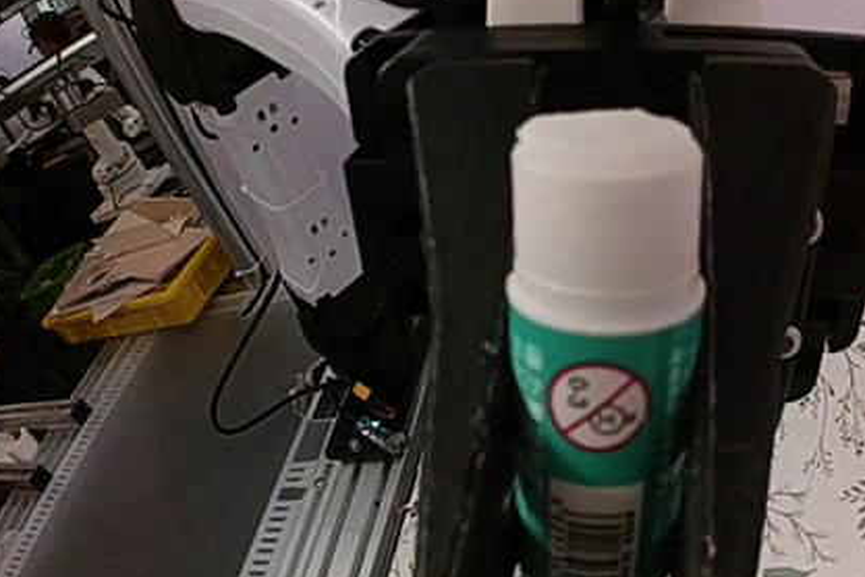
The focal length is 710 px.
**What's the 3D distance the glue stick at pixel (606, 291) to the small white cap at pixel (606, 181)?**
1.0 cm

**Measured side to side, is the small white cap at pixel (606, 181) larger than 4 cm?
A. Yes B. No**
B. No

